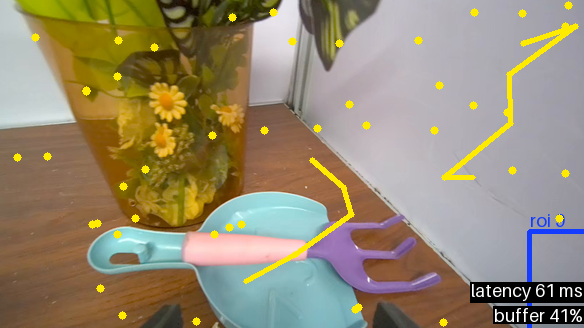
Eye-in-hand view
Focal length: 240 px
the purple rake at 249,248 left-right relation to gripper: left
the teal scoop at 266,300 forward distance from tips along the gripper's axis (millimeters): 72
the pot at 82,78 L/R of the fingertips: left
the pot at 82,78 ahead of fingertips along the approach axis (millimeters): 116
